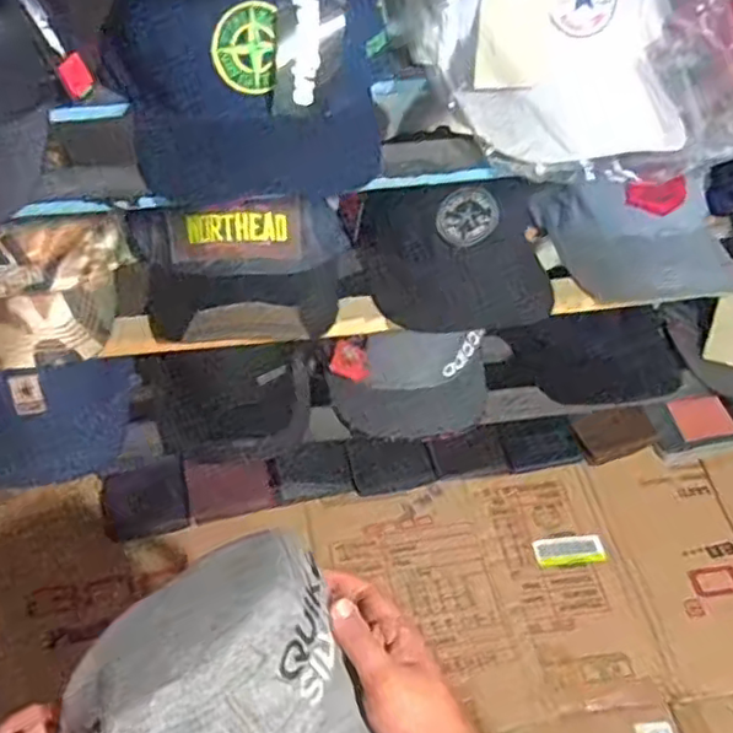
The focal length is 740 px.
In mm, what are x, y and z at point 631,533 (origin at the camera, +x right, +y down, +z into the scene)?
(350, 223, 1014)

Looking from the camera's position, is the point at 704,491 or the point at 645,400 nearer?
the point at 645,400

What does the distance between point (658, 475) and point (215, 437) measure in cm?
61.9

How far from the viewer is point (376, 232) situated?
830 mm

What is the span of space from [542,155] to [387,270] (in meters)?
0.359

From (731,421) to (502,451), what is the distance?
1.100ft

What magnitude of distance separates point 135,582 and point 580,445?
62.9cm

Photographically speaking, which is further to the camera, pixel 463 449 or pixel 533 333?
pixel 463 449

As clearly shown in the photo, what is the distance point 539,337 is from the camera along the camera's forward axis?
88.0 cm

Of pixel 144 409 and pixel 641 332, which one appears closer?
pixel 144 409

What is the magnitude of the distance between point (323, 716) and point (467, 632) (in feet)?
1.632

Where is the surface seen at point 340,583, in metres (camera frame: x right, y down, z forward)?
(-0.020, 0.160, 0.540)

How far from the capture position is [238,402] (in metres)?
0.815

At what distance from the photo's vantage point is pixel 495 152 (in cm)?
50.3

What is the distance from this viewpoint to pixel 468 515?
100.6 centimetres

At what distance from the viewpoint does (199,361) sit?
80.5 cm

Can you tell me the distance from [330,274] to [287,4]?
26.4 centimetres

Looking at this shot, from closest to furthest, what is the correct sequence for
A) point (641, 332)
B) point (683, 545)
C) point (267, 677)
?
1. point (267, 677)
2. point (641, 332)
3. point (683, 545)

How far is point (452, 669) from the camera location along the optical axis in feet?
2.956

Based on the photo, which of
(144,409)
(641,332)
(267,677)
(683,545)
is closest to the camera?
(267,677)

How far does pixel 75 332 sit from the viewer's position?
593 mm

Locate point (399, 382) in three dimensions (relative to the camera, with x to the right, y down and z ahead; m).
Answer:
(0.035, 0.018, 0.823)

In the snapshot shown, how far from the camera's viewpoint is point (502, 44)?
50.6cm
